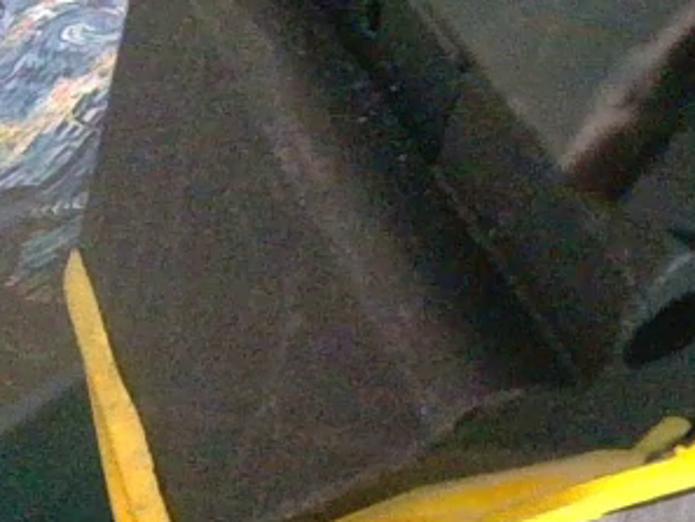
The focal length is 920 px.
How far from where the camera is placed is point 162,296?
7.6 cm

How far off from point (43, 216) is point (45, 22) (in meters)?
0.055

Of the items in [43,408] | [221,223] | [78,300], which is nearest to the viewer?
[221,223]

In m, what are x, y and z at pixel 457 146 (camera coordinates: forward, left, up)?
(0.061, -0.007, 0.007)

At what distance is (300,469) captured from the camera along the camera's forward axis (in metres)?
0.061

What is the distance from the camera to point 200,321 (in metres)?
0.072

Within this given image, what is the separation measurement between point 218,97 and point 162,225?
1.3 centimetres

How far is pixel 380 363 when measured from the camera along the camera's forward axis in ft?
0.180

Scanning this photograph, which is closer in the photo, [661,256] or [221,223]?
[661,256]

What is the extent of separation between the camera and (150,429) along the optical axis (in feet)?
0.254

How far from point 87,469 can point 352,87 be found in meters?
0.080

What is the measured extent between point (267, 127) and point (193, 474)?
28mm

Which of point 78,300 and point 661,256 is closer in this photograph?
point 661,256

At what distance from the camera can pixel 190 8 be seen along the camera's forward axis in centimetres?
7.4

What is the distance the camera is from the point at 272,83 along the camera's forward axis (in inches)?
2.62

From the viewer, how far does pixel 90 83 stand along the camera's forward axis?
0.169m

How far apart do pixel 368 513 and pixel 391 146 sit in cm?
2.5

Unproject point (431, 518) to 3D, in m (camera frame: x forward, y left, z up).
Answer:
(0.068, -0.006, -0.020)

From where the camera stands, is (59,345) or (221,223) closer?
(221,223)

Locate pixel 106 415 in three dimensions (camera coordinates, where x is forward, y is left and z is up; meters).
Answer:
(0.080, 0.021, -0.014)

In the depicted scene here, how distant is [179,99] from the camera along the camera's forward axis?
0.075 m

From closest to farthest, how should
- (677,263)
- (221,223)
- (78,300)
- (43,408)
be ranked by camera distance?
(677,263), (221,223), (78,300), (43,408)
